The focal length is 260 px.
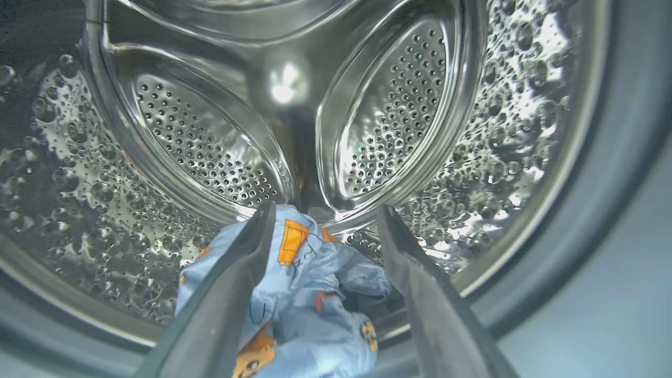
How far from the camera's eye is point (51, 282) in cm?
17.0

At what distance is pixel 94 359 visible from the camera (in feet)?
0.518

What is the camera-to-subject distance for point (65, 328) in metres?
0.159

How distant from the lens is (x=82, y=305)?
0.174m
